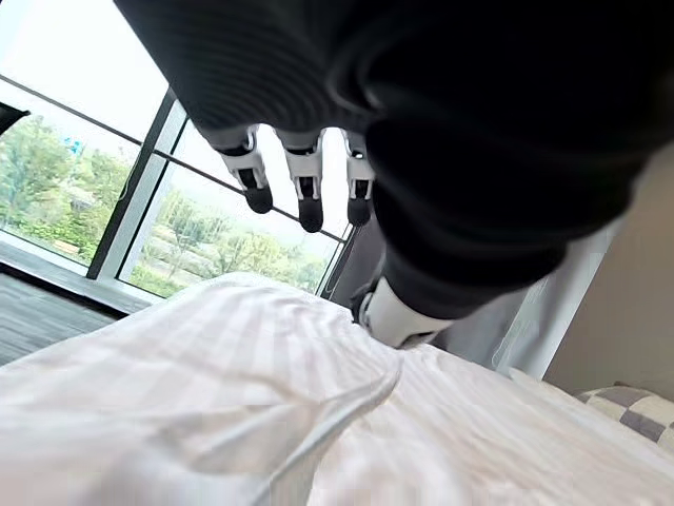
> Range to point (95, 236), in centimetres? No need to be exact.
190 cm.
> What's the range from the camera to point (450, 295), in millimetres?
73 mm.
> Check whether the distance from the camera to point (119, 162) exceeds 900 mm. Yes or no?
Yes.
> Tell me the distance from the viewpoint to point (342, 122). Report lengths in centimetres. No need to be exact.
8 cm.
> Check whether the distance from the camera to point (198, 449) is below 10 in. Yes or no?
Yes.
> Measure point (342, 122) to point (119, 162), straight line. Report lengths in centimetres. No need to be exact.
227 cm.
